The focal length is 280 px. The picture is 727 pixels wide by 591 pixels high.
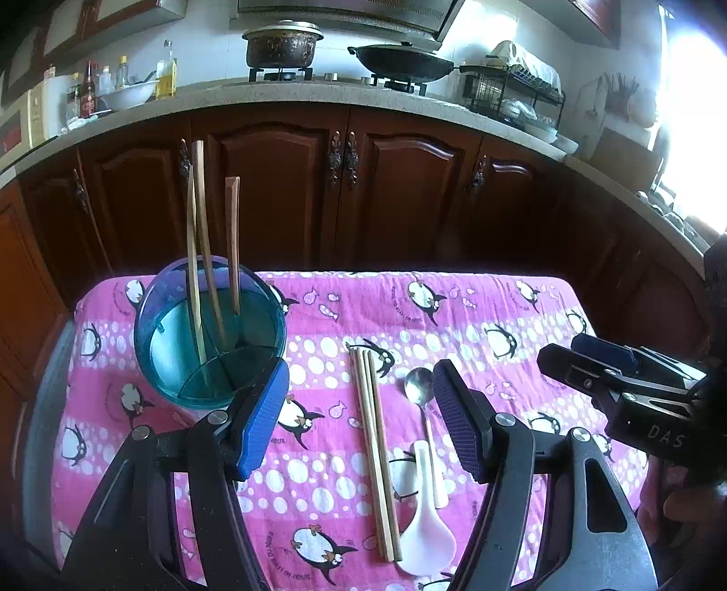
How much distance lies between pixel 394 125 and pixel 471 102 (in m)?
0.786

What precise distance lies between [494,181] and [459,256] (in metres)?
0.305

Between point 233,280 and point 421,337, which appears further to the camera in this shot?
point 421,337

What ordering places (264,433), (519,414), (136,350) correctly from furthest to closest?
(519,414), (136,350), (264,433)

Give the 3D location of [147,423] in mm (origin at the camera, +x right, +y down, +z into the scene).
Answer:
(-222, 132, 209)

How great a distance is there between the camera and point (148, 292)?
0.565 feet

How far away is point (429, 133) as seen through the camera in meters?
0.642

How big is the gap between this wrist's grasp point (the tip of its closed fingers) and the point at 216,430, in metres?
0.075

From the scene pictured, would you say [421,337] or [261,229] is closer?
[421,337]

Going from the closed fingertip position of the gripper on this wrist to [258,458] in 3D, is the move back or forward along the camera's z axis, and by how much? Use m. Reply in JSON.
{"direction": "back", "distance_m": 0.055}

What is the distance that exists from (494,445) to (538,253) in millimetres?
1113

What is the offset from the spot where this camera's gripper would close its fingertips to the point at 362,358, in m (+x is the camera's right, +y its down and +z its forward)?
(0.003, 0.034, 0.184)

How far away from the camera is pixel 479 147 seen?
684 mm

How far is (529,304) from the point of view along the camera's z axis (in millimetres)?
387

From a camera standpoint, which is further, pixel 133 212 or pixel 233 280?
pixel 133 212

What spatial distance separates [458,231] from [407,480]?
827mm

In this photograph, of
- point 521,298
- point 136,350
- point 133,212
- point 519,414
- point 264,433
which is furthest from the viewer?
point 133,212

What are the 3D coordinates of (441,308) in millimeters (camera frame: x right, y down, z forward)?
(109, 14, 359)

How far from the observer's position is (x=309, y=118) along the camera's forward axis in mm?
566

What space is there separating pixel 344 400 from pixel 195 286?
0.184 meters

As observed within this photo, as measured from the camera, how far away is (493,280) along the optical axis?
0.391 metres

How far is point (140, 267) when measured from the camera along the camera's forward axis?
712mm

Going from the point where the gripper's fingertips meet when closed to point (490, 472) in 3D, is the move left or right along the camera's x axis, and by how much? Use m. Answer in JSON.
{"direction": "right", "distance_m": 0.038}

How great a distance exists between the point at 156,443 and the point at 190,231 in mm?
177

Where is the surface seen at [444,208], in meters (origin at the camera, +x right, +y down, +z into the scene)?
(0.266, -0.278, 0.817)

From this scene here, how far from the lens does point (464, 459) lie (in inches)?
3.03

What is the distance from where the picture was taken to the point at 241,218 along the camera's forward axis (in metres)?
0.709
